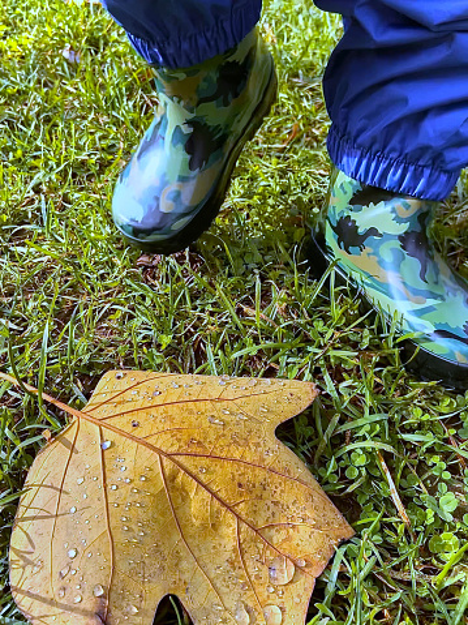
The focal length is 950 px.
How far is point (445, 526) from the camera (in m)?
0.607
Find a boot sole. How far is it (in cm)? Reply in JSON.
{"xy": [220, 188], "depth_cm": 72.6}
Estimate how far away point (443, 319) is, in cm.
66.7
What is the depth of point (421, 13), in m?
0.572
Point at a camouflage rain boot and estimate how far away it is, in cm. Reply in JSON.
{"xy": [193, 145], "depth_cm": 69.8}
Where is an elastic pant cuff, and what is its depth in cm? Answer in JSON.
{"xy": [390, 171], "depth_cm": 64.6}
